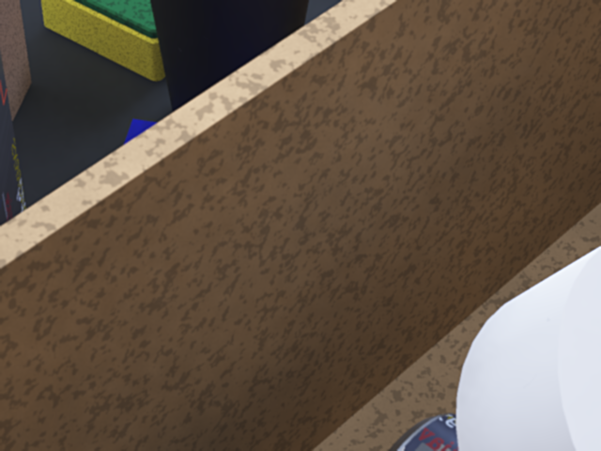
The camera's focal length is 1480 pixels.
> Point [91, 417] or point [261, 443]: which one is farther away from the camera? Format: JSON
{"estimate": "point [261, 443]"}
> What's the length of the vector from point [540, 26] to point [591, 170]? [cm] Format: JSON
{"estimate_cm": 13.9}
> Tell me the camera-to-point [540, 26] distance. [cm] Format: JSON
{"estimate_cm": 50.9}
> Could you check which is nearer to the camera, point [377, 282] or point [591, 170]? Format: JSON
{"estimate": "point [377, 282]"}
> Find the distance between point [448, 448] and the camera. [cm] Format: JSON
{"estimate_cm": 46.7}
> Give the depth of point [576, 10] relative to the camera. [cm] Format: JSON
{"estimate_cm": 52.4}
